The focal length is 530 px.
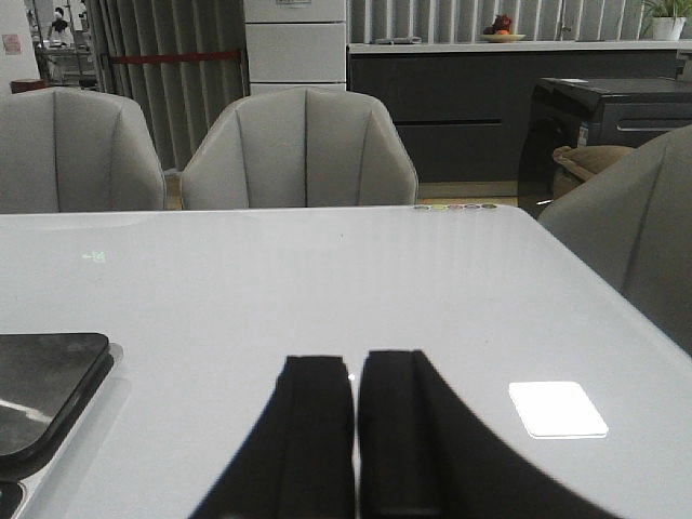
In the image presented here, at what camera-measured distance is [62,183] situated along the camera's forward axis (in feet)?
3.740

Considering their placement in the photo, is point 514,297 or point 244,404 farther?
point 514,297

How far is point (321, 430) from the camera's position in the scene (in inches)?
3.51

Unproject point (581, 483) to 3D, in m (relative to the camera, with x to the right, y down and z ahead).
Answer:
(0.152, 0.151, 0.342)

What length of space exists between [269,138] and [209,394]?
787 mm

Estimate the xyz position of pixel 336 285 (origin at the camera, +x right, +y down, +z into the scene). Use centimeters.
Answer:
(-0.7, 4.5, 61.2)

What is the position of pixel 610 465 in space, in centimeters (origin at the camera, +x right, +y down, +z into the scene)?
(17.7, 14.5, 35.6)

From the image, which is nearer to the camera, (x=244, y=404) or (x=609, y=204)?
(x=244, y=404)

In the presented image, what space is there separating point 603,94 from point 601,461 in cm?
151.2

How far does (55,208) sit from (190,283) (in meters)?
0.692

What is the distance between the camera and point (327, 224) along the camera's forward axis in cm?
80.5

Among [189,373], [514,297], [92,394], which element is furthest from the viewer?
[514,297]

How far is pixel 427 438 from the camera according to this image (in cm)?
9.0

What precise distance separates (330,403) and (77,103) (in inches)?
47.45

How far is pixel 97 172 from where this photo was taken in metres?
1.112

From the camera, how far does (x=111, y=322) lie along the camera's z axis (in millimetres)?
543

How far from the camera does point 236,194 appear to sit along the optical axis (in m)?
1.117

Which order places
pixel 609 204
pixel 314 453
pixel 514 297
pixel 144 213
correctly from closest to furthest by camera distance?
1. pixel 314 453
2. pixel 514 297
3. pixel 609 204
4. pixel 144 213

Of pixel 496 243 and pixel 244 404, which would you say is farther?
pixel 496 243

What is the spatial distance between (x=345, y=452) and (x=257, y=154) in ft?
3.559

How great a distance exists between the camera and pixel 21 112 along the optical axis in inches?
43.74

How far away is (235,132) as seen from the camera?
111.4 cm

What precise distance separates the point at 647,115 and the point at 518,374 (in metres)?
1.490
